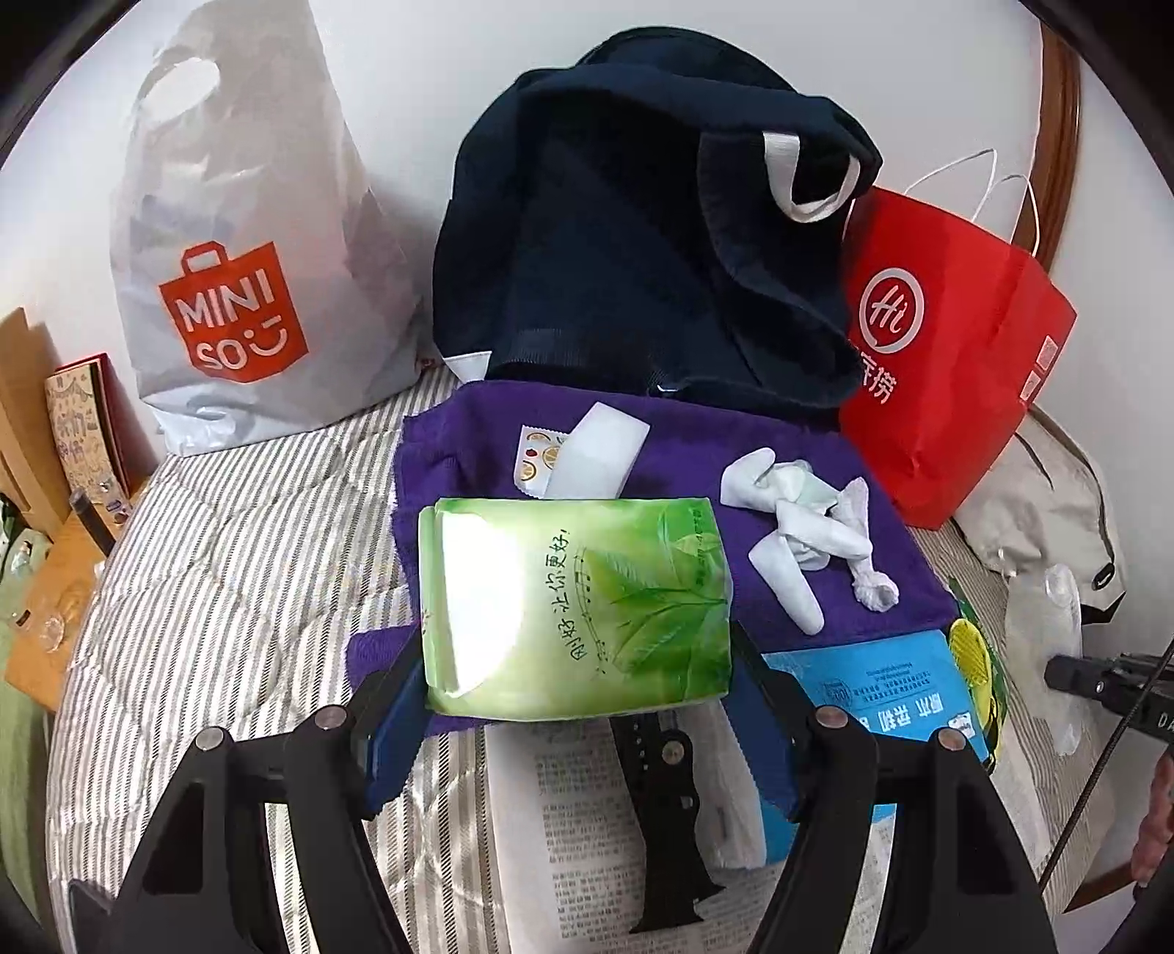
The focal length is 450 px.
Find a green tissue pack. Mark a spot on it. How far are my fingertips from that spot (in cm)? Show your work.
Where the fingertips would meet: at (579, 627), depth ≈ 13.1 cm
Green tissue pack: at (552, 607), depth ≈ 9.9 cm
Ahead = object depth - fingertip depth = 9.9 - 13.1 = -3.2 cm
Right of the fingertips ≈ -0.6 cm
Down from the fingertips ≈ -1.3 cm
Distance = sqrt(ahead^2 + right^2 + down^2) = sqrt((-3.2)^2 + (-0.6)^2 + (-1.3)^2) = 3.5 cm
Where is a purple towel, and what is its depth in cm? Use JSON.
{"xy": [458, 448], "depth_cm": 25.3}
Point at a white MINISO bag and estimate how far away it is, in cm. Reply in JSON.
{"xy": [266, 299], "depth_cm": 19.2}
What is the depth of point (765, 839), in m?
0.114
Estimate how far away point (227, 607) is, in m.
0.191
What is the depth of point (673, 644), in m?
0.099
